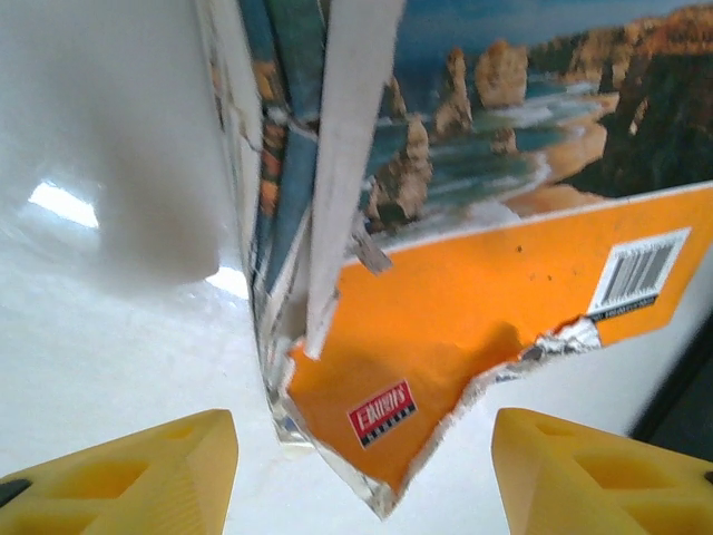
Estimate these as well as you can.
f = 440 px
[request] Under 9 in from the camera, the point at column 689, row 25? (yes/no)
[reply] yes
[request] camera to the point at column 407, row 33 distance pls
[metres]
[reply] Estimated at 0.080 m.
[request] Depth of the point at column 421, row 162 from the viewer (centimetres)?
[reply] That's 9.6 cm.
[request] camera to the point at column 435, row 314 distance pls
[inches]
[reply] The point at column 435, row 314 sits about 4.7 in away.
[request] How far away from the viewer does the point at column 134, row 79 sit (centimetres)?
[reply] Somewhere near 8.1 cm.
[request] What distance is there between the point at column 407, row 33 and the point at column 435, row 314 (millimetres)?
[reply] 69 mm
